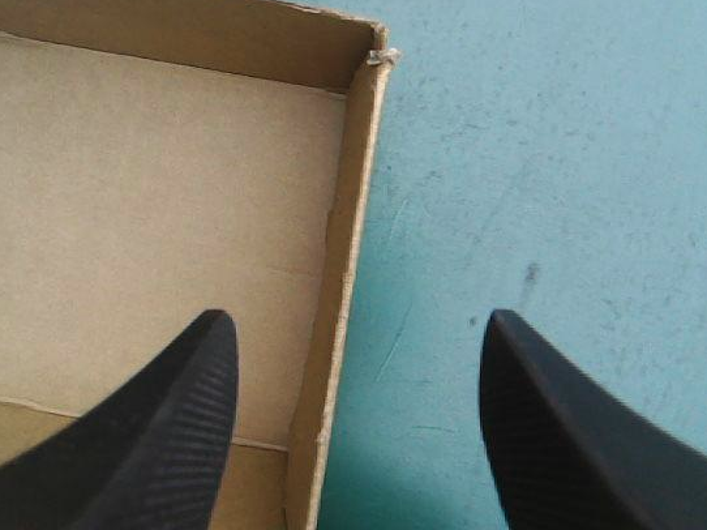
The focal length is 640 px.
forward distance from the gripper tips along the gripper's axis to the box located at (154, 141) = 20.1cm.
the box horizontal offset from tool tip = Left: 9.7cm.
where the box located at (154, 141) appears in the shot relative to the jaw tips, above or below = Above.
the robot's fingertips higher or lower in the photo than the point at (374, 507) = Higher.
